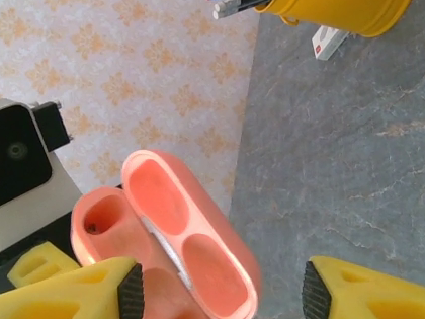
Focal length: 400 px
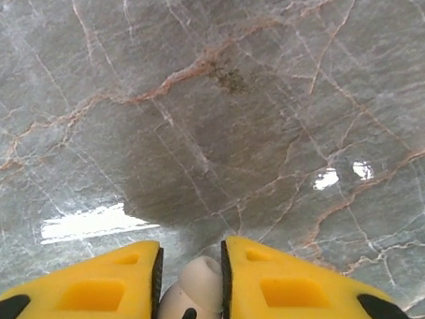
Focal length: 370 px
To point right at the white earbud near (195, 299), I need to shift 1 millimetre right and 9 millimetres down.
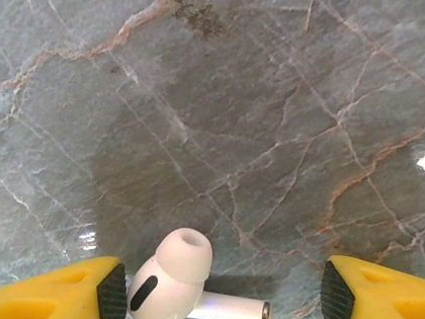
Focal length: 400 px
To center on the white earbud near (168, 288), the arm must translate left.
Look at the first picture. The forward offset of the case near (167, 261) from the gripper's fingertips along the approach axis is 25 millimetres.
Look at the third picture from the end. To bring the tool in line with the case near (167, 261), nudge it left.
